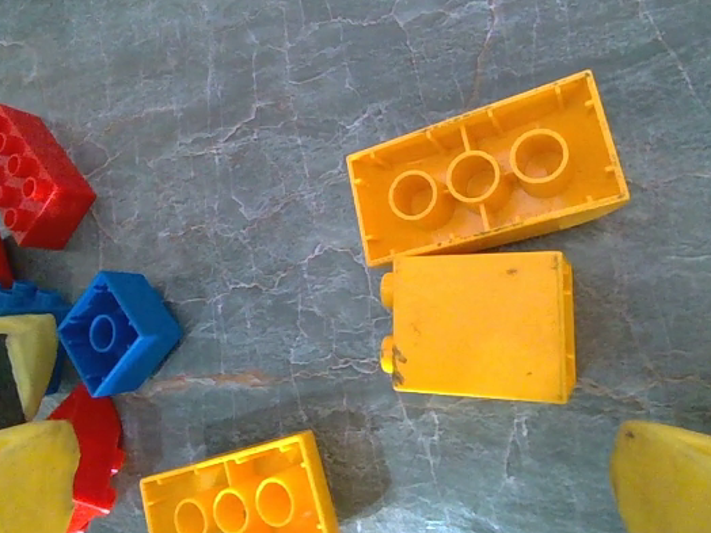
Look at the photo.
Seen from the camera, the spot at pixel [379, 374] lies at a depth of 16.2 cm.
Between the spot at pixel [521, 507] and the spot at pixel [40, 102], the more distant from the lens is the spot at pixel [40, 102].
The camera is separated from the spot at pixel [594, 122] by 12.1 cm.
